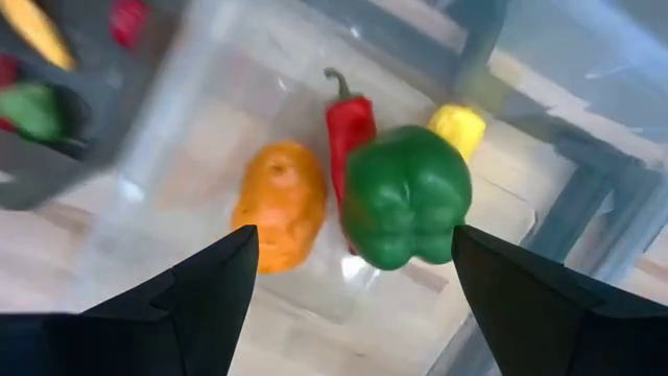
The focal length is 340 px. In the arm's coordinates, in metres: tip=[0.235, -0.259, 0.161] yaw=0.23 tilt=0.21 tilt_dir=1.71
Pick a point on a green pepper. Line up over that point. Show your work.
Green pepper: pixel (407, 198)
Where the gripper would land: (348, 196)
Gap right in the picture ≈ 0.028 m
Gap up in the picture ≈ 0.003 m
Picture right, in the arm's axes = (cos(yaw), sin(yaw)) = (cos(0.23), sin(0.23)) = (0.974, 0.228)
Picture up, in the arm's axes = (-sin(yaw), cos(yaw)) = (-0.228, 0.974)
Move = gap right × picture right + gap up × picture up = 0.028 × (0.974, 0.228) + 0.003 × (-0.228, 0.974) = (0.027, 0.009) m
Goal = tip + move = (0.235, -0.259) + (0.027, 0.009) = (0.262, -0.250) m
Length of the move = √(0.027² + 0.009²) = 0.028 m
Lined up already (within 0.02 m)? 0.028 ≥ 0.02, so no
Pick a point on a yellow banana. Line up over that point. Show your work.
Yellow banana: pixel (31, 22)
Where the gripper would land: (348, 196)
Gap right in the picture ≈ -0.207 m
Gap up in the picture ≈ 0.108 m
Picture right, in the arm's axes = (cos(yaw), sin(yaw)) = (cos(0.23), sin(0.23)) = (0.974, 0.228)
Picture up, in the arm's axes = (-sin(yaw), cos(yaw)) = (-0.228, 0.974)
Move = gap right × picture right + gap up × picture up = -0.207 × (0.974, 0.228) + 0.108 × (-0.228, 0.974) = (-0.226, 0.058) m
Goal = tip + move = (0.235, -0.259) + (-0.226, 0.058) = (0.009, -0.201) m
Length of the move = √((-0.226)² + 0.058²) = 0.233 m
Lined up already (within 0.02 m)? 0.233 ≥ 0.02, so no
